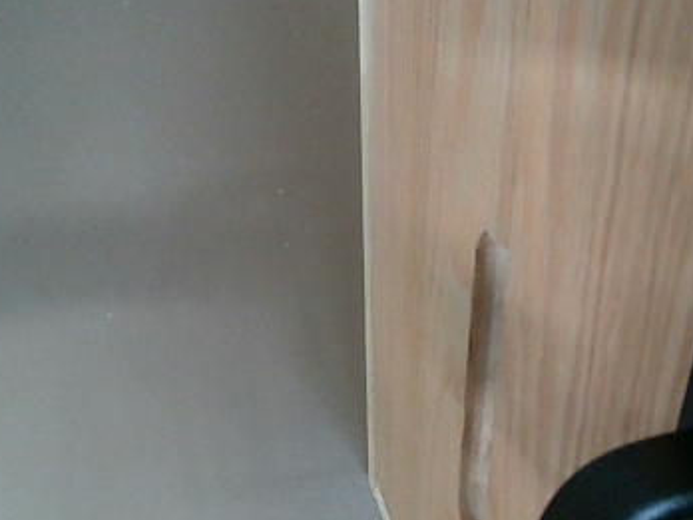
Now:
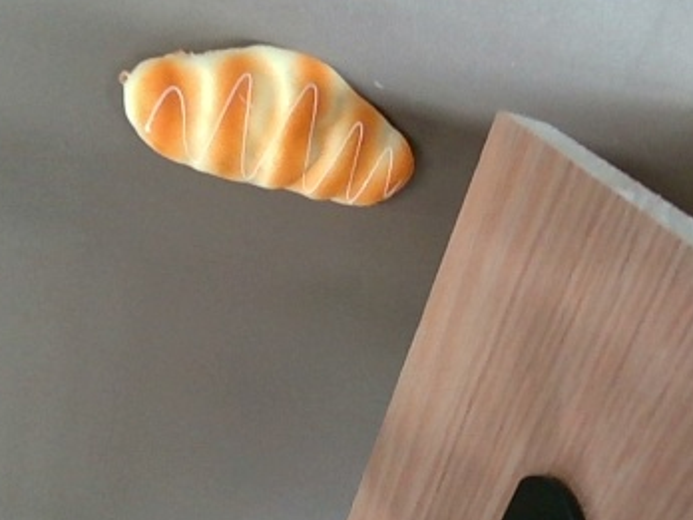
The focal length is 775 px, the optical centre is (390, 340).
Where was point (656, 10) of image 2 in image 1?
out of view
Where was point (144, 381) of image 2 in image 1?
out of view
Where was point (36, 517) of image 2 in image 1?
out of view
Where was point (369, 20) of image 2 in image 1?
out of view
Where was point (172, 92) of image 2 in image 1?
out of view
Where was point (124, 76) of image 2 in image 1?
out of view
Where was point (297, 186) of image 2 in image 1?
out of view
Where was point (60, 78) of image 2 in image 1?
out of view
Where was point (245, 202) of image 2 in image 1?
out of view
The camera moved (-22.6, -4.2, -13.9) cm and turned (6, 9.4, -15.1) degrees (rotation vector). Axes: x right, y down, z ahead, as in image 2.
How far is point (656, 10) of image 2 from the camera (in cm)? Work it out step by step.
Match in image 1: out of view, so can't triangulate
Depth by eye ≈ 39.1 cm
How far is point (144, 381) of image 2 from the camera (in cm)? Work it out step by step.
Match in image 1: out of view, so can't triangulate
Depth by eye ≈ 41.8 cm
